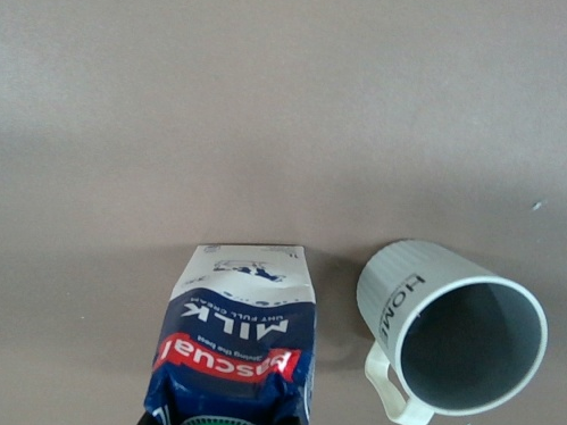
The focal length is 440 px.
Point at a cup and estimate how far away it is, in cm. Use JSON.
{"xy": [460, 332], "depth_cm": 30.0}
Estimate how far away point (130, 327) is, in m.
0.328
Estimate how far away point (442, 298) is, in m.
0.317
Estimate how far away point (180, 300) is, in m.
0.198
